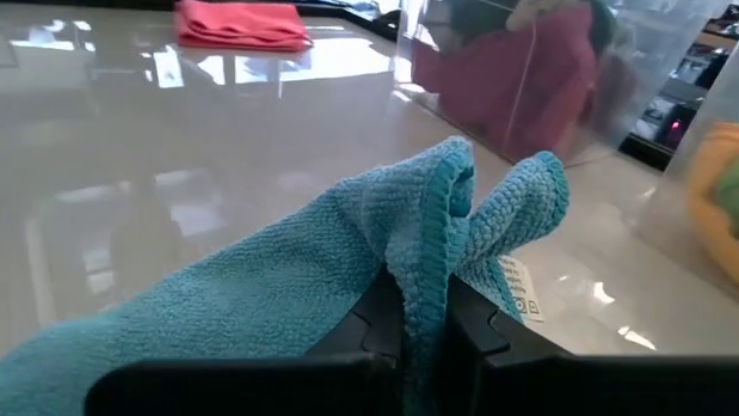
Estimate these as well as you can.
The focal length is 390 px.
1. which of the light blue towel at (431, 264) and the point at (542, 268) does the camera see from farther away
That would be the point at (542, 268).
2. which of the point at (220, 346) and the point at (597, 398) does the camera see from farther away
That would be the point at (220, 346).
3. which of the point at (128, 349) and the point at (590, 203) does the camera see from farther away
That would be the point at (590, 203).
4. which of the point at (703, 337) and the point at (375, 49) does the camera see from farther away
That would be the point at (375, 49).
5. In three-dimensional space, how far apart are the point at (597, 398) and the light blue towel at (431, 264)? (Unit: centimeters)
Estimated: 4.9 centimeters.
